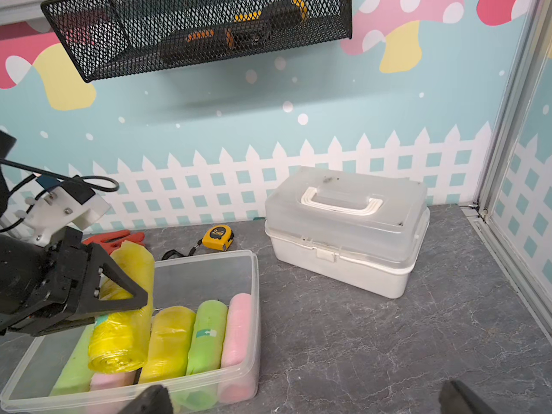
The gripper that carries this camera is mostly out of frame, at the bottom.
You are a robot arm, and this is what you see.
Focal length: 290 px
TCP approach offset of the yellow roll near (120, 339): 15.4 centimetres.
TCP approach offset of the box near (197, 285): 35.1 centimetres.
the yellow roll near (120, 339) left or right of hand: Left.
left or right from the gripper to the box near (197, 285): Left.
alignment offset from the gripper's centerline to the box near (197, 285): 18.3 centimetres left / 19.6 centimetres down.
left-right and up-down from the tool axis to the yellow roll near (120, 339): 18.3 centimetres left / 12.1 centimetres down.
